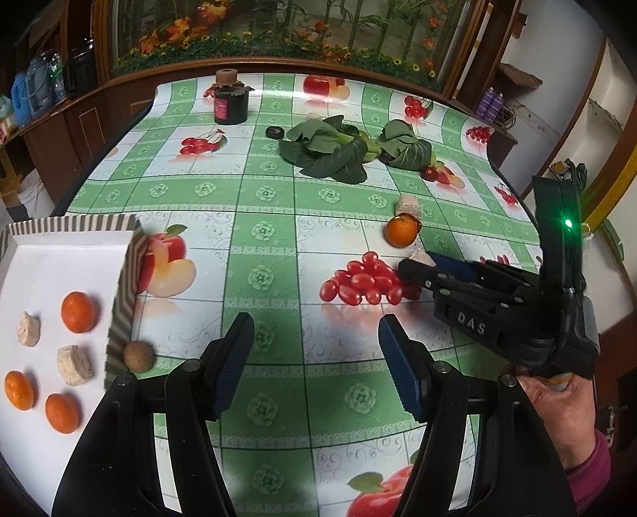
**What is the distance between the camera and the spot at pixel (322, 110)? Answer in cm.**
40.5cm

**At which pixel can you see a small brown round fruit, and how far away, in cm?**
(138, 357), 12.4cm

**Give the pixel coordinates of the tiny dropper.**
not visible

